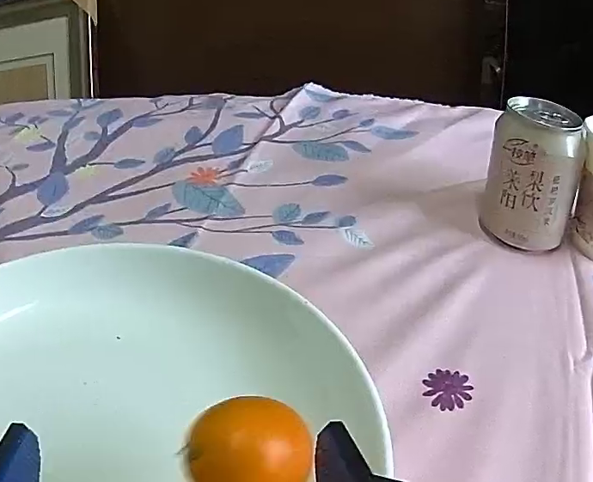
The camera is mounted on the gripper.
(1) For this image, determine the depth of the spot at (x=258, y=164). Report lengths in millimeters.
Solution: Approx. 419 millimeters
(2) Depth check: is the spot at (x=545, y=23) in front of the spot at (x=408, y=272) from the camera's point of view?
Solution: No
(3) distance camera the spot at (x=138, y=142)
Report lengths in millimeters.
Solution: Approx. 462 millimeters
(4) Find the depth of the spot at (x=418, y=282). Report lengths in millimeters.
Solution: Approx. 307 millimeters
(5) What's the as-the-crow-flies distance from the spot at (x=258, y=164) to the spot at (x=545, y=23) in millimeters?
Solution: Approx. 776 millimeters
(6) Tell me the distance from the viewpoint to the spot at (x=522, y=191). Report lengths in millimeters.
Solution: Approx. 319 millimeters
